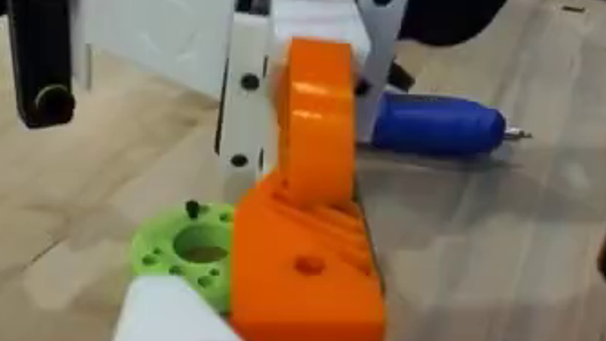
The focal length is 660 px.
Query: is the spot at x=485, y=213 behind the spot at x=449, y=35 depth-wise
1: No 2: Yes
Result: 2
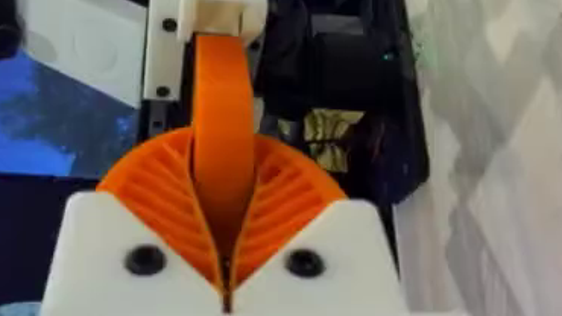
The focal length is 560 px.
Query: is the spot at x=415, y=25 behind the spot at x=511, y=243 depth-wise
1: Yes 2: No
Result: 1
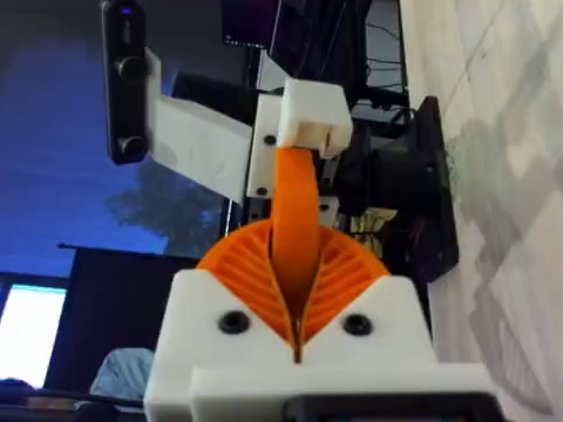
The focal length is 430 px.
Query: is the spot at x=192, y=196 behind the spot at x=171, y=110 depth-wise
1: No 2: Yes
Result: 2
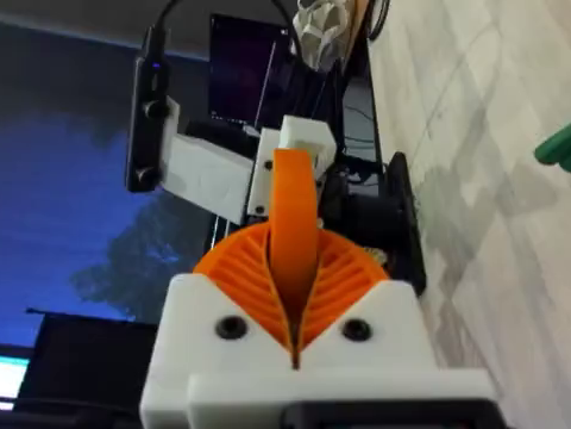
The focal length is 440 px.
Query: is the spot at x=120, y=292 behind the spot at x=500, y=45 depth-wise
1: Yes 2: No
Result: 1
